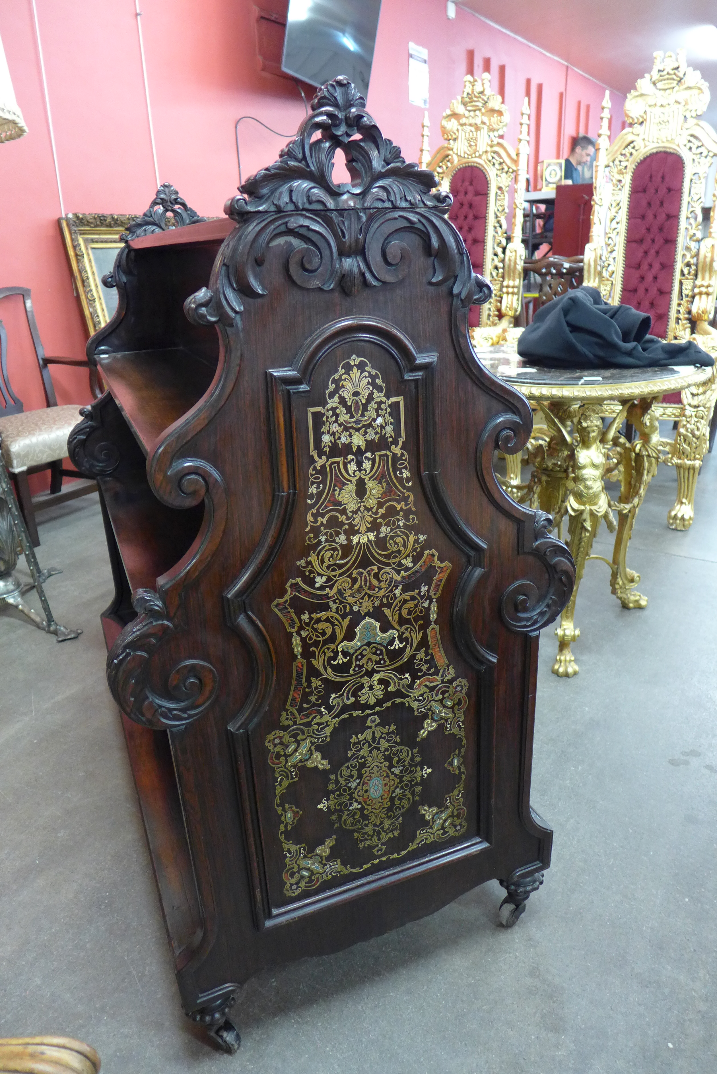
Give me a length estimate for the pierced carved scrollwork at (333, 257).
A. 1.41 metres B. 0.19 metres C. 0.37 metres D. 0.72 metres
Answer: C.
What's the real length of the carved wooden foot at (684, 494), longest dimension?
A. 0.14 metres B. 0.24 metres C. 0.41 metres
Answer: B.
